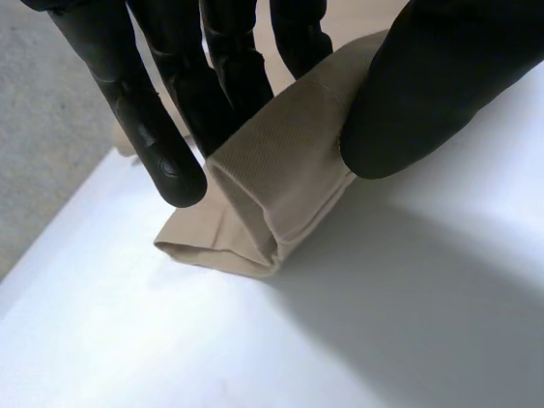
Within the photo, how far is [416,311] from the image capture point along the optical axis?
178 mm

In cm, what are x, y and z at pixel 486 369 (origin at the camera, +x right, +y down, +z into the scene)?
(8.7, 6.7, 15.1)

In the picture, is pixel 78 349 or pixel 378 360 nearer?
pixel 378 360

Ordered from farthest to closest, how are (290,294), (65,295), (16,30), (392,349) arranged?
(16,30)
(65,295)
(290,294)
(392,349)

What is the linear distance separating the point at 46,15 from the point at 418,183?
62.2 centimetres

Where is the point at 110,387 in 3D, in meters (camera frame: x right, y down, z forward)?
(-0.115, 0.130, 0.273)

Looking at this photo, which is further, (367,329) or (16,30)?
(16,30)

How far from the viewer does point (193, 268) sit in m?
0.29

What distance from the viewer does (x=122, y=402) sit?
25.5cm

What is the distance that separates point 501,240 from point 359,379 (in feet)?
0.30

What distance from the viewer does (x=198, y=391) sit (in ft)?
0.73

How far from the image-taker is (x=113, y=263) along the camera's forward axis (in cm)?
38.8

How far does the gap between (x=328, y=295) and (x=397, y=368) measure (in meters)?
0.05

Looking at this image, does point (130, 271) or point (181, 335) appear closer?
point (181, 335)

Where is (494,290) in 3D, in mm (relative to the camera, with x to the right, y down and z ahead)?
(99, 38, 165)

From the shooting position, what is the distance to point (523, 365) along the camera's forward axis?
0.14 m

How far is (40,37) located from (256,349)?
1.989 ft

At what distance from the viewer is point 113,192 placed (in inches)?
20.56

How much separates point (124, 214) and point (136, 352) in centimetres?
21.0

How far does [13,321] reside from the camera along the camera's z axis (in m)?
0.50

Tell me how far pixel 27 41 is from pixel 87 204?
263 millimetres

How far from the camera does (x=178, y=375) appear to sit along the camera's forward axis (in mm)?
237

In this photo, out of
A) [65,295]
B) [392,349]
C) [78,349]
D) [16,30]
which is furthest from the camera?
[16,30]
